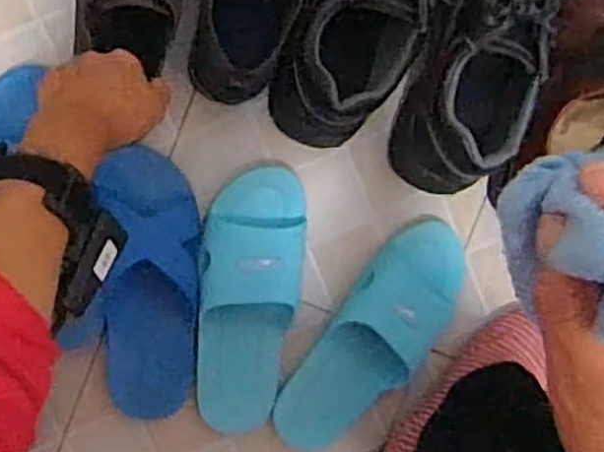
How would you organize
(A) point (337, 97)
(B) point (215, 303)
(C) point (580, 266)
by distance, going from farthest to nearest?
(B) point (215, 303)
(A) point (337, 97)
(C) point (580, 266)

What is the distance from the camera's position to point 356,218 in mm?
753

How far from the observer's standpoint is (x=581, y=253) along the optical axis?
0.228 m

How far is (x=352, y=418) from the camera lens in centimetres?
76.4

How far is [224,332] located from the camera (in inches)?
28.17

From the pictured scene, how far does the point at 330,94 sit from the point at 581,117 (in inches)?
9.24

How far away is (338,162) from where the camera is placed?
0.751 metres

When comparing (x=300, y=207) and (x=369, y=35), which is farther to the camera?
(x=300, y=207)

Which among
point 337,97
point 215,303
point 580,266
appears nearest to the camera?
point 580,266

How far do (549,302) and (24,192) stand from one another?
272 millimetres

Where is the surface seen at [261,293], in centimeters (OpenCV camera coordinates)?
(-3.8, 6.2, 70.6)

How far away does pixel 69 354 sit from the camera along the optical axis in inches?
27.88

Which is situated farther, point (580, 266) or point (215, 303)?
point (215, 303)

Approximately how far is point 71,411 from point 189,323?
144mm

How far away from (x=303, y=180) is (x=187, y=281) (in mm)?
152

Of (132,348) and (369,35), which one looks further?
(132,348)

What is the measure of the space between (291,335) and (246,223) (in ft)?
0.385

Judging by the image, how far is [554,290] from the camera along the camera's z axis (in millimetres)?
250

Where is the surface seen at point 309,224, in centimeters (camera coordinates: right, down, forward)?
(0.7, -0.1, 75.6)

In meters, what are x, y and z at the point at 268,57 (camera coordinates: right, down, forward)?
(-0.029, -0.138, 0.646)

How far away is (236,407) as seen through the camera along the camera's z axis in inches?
29.17

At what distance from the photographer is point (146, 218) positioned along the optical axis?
685 mm

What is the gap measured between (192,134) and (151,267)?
5.21 inches
